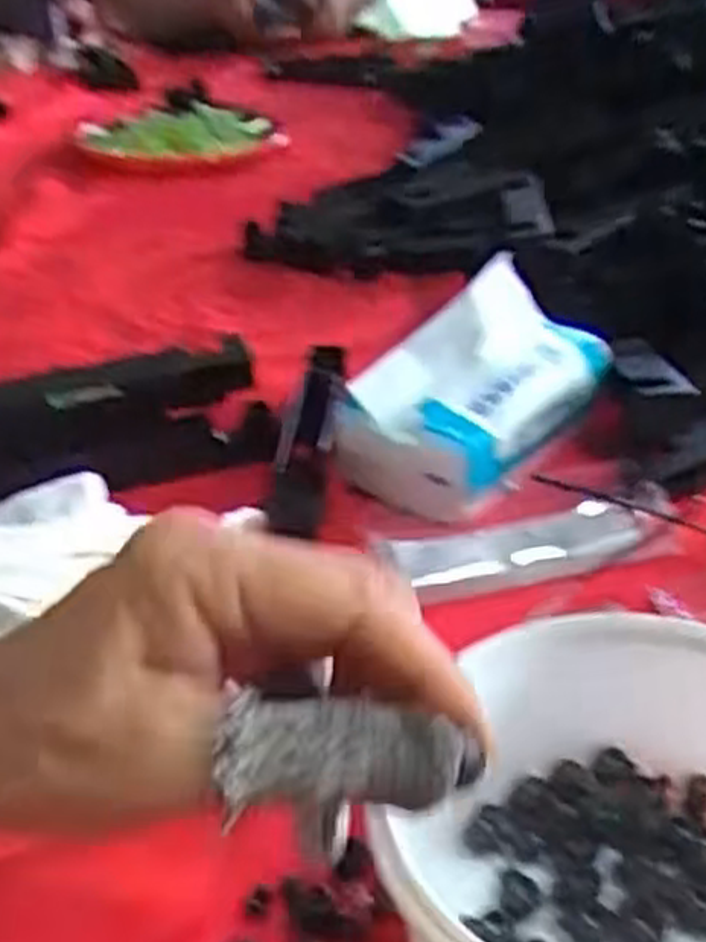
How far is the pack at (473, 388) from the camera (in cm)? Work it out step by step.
Opposite edges: (357, 488), (543, 310)
Real size ~ 14.9 cm
Apparent size = sqrt((543 - 357)**2 + (488 - 310)**2) = 257 px
Focal length ~ 1070 px
Distance from the camera = focal length * real size / apparent size = 1070 * 14.9 / 257 = 62.0 cm
